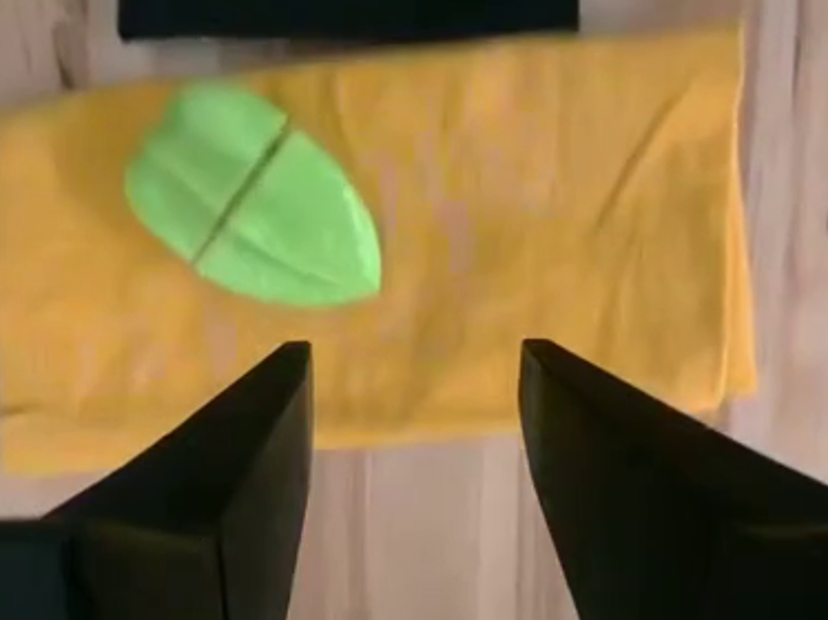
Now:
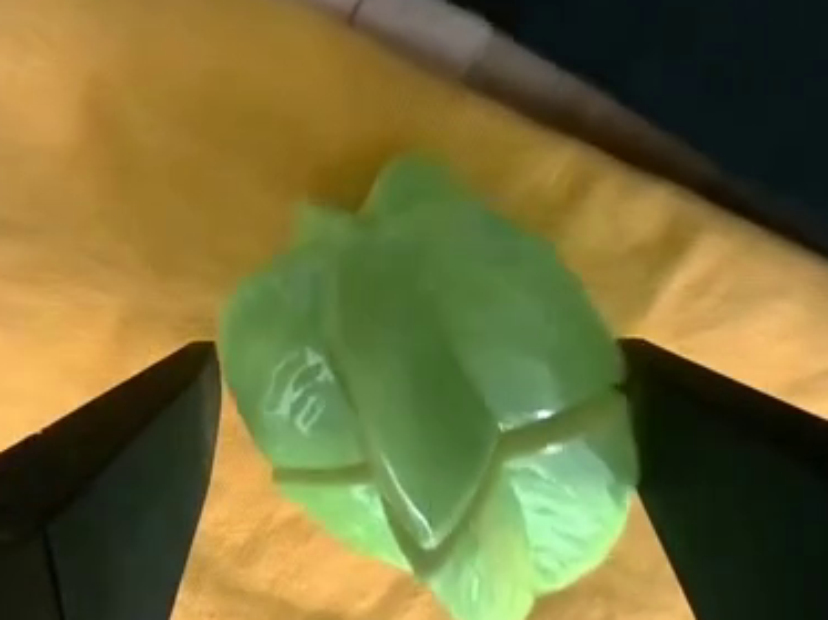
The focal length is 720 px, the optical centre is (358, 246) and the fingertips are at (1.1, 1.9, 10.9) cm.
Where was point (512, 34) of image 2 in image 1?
[222, 37]
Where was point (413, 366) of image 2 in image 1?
[201, 160]
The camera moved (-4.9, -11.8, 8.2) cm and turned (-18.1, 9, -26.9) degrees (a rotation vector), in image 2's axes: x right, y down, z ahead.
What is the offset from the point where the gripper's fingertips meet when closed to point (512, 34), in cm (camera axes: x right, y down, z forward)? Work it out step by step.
Match in image 1: (222, 37)
Lens distortion: small
With the camera's turn undone = (222, 37) rotated by (18.1, -9, 26.9) degrees = (264, -331)
Parallax in y = -331 - 34 = -365 px
Pixels from centre = -331 - 246 = -577 px
Depth = (focal length × move down - pixels from centre × move ahead) / parallax = (720 × (-11.8) - (-577) × 8.2) / (-365) = (-8496 - (-4731.4)) / (-365) = -3764.6 / (-365) = 10.3 cm
Right of the camera = (x - centre x) × depth / focal length = (512 - 358) × 10.3 / 720 = 2.2 cm
Down from the camera = (y - centre y) × depth / focal length = (34 - 246) × 10.3 / 720 = -3.0 cm
Offset = (right, down, depth) - fingertips = (2.2, -3.0, 10.3) - (1.1, 1.9, 10.9) = (1.1, -4.9, -0.6) cm
Would closing now pinch that exact spot? no
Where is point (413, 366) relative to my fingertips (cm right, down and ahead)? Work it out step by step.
Match in image 1: (201, 160)
Lens distortion: small
With the camera's turn undone = (201, 160) rotated by (18.1, -9, 26.9) degrees = (180, -194)
Parallax in y = -194 - 366 = -560 px
Pixels from centre = -194 - 246 = -440 px
Depth = (focal length × move down - pixels from centre × move ahead) / parallax = (720 × (-11.8) - (-440) × 8.2) / (-560) = (-8496 - (-3608)) / (-560) = -4888 / (-560) = 8.7 cm
Right of the camera = (x - centre x) × depth / focal length = (413 - 358) × 8.7 / 720 = 0.7 cm
Down from the camera = (y - centre y) × depth / focal length = (366 - 246) × 8.7 / 720 = 1.4 cm
Offset = (right, down, depth) - fingertips = (0.7, 1.4, 8.7) - (1.1, 1.9, 10.9) = (-0.4, -0.5, -2.2) cm
Would closing now pinch that exact spot? maybe
